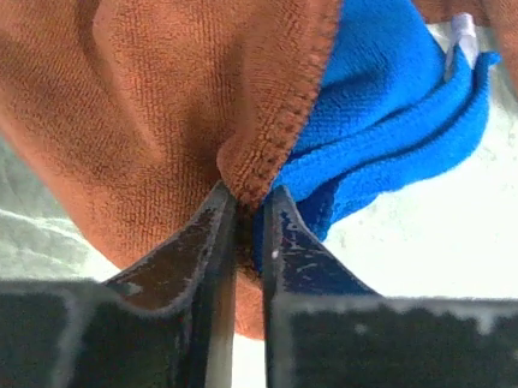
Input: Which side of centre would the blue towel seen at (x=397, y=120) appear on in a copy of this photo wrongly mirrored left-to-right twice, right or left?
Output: right
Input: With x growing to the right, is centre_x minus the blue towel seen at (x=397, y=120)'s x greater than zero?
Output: no
